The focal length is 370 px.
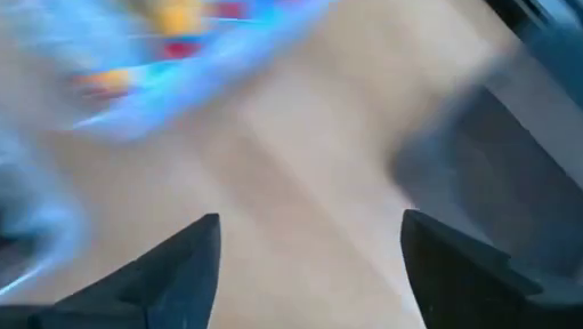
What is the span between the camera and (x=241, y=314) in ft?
0.827

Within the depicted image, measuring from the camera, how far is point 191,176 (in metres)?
0.263

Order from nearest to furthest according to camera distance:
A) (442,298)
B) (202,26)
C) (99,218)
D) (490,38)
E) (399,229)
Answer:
(442,298), (202,26), (99,218), (399,229), (490,38)

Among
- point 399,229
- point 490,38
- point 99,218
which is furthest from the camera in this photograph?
point 490,38

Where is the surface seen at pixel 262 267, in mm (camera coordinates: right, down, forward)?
(-21, 73, 261)

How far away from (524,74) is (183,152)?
0.302 metres

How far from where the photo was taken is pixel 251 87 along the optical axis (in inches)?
11.26

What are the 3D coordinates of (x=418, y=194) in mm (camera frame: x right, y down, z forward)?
(98, 24, 294)

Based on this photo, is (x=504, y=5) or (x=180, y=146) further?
(x=504, y=5)

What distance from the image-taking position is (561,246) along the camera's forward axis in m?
0.311

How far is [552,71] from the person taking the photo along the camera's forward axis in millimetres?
341

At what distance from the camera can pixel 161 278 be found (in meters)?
0.067

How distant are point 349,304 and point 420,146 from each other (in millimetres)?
135

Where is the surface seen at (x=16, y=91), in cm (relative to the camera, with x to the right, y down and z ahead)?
(-19.4, -5.1, 25.0)

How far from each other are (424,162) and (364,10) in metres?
0.138

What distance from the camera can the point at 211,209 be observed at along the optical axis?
0.262 meters

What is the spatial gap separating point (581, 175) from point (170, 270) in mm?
371

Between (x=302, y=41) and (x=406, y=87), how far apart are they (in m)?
0.094

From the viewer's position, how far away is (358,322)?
0.268 metres

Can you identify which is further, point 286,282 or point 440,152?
point 440,152

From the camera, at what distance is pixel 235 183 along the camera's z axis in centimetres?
26.9

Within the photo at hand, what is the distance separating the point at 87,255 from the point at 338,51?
24.2 cm
